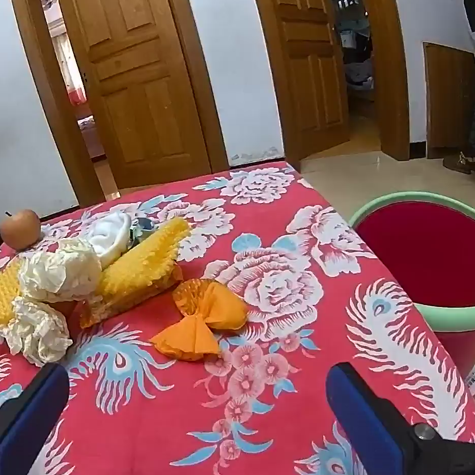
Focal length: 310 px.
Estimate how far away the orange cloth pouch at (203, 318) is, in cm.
22.6
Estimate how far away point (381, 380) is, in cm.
16.2
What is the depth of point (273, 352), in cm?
20.4
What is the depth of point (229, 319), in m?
0.218
